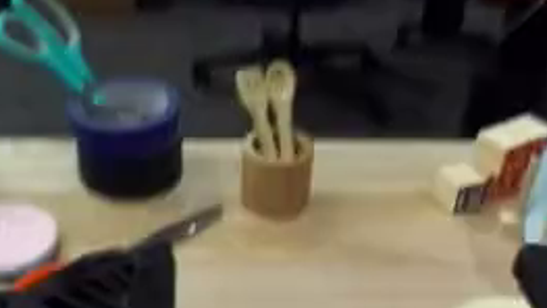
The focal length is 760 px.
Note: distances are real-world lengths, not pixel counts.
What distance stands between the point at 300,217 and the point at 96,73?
2.230 m

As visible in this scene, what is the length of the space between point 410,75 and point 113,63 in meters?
1.079

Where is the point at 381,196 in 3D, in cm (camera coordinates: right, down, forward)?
(9.2, 3.8, 67.7)

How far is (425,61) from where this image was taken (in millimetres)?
2890

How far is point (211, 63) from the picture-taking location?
2727mm

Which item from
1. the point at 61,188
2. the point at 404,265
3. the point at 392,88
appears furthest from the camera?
the point at 392,88

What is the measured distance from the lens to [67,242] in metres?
0.593

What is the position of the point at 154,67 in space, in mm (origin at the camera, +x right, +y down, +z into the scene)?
(-442, -319, 2798)

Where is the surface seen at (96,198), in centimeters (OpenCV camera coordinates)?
(-15.4, 3.9, 64.6)

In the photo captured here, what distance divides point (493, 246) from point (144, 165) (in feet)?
0.953

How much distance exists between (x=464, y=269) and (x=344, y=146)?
189 millimetres

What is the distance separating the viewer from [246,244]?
1.993ft

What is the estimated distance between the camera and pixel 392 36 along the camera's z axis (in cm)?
306.0

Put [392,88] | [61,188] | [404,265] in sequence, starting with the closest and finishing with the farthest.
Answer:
1. [404,265]
2. [61,188]
3. [392,88]

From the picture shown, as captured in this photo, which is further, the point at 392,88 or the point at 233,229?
the point at 392,88

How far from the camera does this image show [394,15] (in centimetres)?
325.0

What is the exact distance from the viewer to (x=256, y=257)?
596 mm

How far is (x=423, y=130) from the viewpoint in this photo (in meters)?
2.458

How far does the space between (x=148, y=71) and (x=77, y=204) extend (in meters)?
2.171

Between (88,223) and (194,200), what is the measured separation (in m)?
0.095

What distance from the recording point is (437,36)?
3037 millimetres

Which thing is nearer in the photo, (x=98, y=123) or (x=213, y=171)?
(x=98, y=123)
